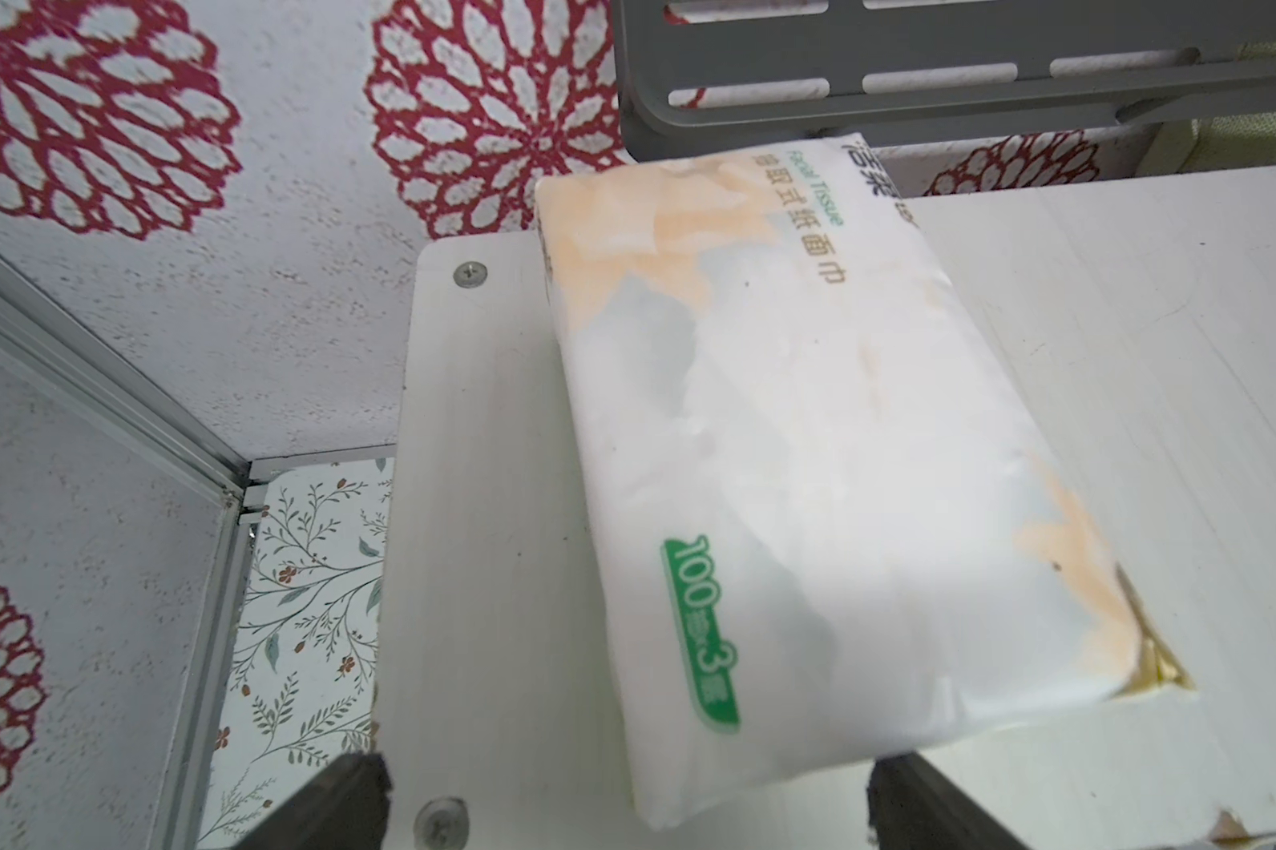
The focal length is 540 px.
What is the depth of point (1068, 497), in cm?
9.3
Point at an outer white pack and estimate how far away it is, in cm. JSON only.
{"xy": [858, 569], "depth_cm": 8.5}
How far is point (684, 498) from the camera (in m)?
0.09
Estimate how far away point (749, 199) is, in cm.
12.8
